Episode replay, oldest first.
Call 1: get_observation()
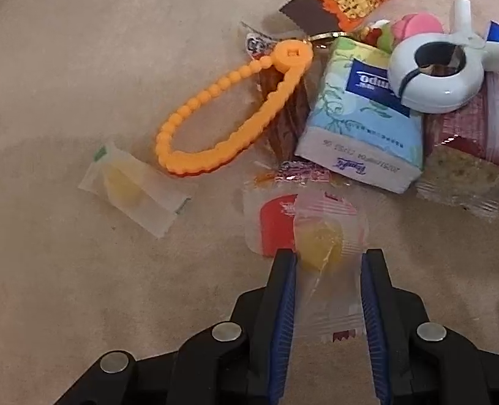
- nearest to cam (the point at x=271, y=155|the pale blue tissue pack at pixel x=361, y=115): pale blue tissue pack at pixel x=361, y=115
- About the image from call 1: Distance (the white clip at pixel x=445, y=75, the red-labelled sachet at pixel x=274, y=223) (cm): 9.9
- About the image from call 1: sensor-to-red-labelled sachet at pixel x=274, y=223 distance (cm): 15.9
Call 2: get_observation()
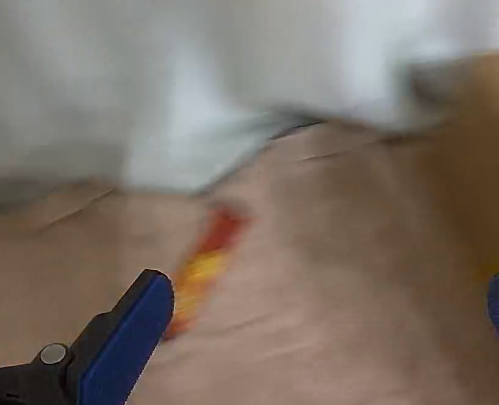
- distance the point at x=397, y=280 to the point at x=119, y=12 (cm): 32.5
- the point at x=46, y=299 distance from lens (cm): 34.3
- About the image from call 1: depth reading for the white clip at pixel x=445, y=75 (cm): 14.2
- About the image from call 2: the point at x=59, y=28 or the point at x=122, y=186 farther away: point at x=122, y=186
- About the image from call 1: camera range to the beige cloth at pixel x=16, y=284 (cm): 14.3
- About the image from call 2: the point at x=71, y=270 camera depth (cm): 35.4
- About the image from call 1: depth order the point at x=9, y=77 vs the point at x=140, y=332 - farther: point at x=9, y=77
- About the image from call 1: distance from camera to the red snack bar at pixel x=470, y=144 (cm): 13.8
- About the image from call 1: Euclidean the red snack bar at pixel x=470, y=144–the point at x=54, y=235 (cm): 18.6
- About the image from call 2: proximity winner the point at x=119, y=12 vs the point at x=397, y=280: point at x=119, y=12
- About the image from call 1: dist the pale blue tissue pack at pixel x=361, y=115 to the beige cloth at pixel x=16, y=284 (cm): 16.9
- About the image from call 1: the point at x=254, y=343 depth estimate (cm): 8.2
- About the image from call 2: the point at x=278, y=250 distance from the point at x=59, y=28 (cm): 26.5
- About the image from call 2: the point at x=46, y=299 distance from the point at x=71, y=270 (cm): 4.4
